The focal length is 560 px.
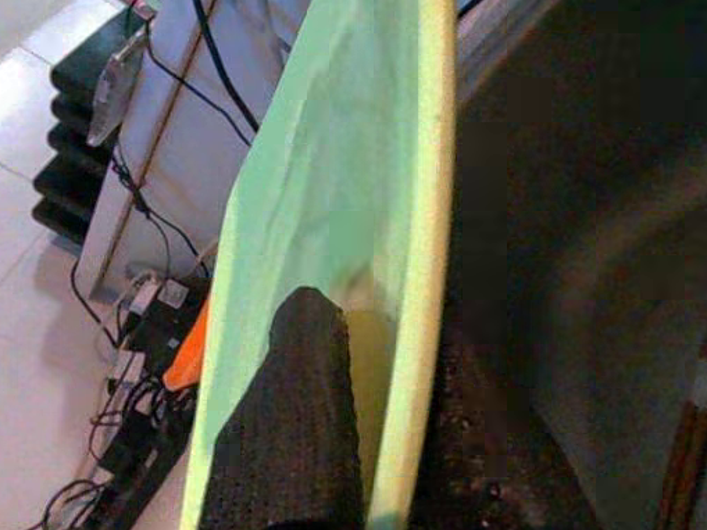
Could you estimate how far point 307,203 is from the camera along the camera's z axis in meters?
0.165

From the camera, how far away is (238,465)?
0.062 m

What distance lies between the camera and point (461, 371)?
0.067 metres

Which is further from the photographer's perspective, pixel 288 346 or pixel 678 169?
pixel 678 169

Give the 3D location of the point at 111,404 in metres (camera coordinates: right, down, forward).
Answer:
(-0.387, 0.223, 0.862)

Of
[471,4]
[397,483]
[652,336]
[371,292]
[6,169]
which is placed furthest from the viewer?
[6,169]

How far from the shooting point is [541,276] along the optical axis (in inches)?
16.84

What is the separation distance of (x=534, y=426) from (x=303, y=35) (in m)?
0.147

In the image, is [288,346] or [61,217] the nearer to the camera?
[288,346]

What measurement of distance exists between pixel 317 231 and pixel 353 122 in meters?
0.033

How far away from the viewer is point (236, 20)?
481 mm

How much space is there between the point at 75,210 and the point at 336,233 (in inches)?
31.65

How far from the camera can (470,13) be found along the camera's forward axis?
44.1cm

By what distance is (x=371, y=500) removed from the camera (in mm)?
64

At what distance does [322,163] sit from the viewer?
15.7 cm

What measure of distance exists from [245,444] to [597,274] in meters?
0.410

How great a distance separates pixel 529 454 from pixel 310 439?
2.4 cm

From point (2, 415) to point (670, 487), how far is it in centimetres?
85.8

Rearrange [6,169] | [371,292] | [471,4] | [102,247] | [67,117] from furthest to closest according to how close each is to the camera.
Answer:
1. [6,169]
2. [102,247]
3. [67,117]
4. [471,4]
5. [371,292]

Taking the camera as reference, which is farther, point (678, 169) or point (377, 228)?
point (678, 169)

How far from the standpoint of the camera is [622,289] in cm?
40.8

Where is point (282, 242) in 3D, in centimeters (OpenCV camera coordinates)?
(-2.4, -0.8, 18.3)

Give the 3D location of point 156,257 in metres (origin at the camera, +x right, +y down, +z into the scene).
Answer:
(-0.296, -0.012, 0.815)
